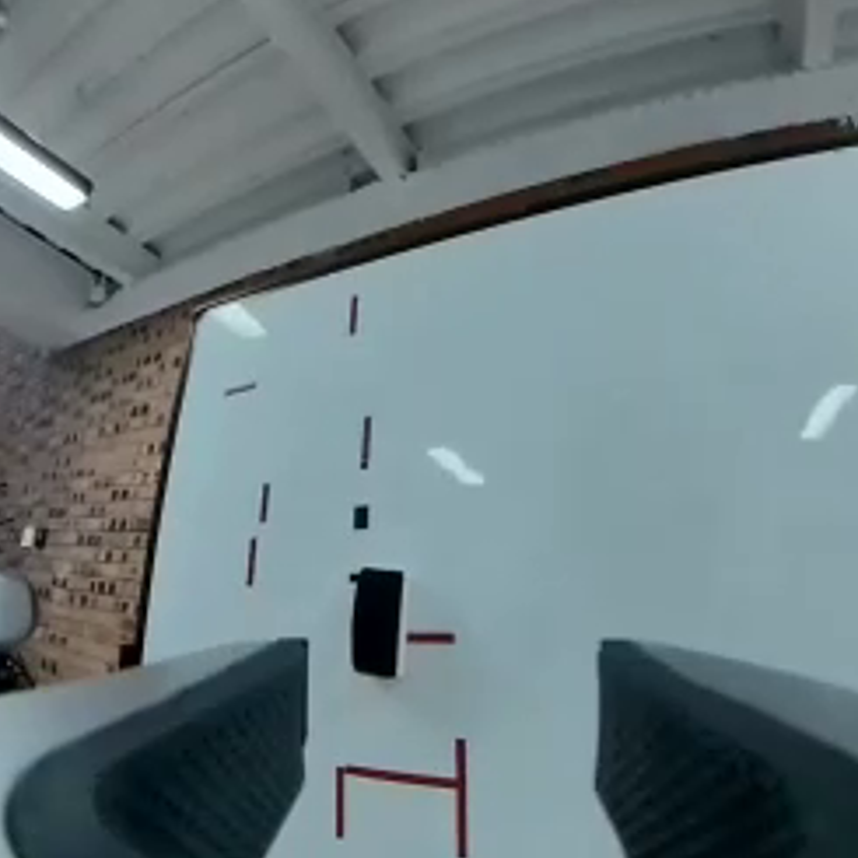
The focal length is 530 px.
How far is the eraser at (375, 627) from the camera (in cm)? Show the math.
Actual size ≈ 11.0 cm
Edge pixels: (372, 673), (379, 568)
Size in pixels = √((379 − 372)² + (673 − 568)²) = 105 px
Depth = focal length × actual size ÷ size in pixels = 530 × 11.0 ÷ 105 = 55.5 cm
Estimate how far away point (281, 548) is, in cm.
63.2
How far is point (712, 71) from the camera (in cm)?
166.4
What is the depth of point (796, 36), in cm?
138.8
